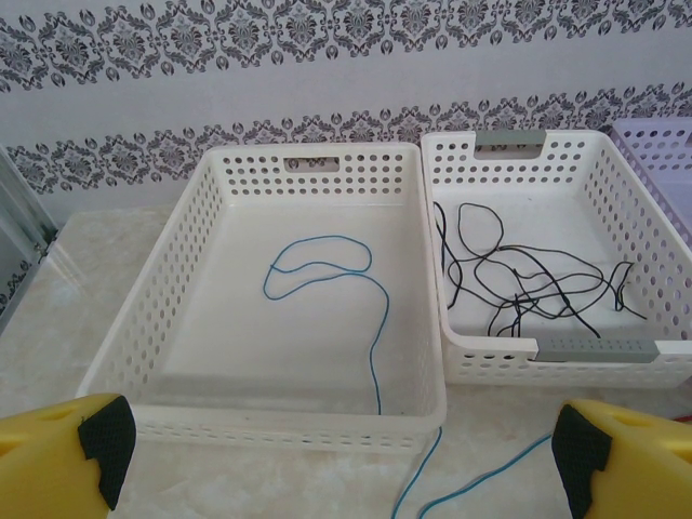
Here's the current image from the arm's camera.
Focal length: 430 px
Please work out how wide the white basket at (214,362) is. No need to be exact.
around 25 cm
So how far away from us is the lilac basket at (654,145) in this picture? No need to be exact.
around 50 cm
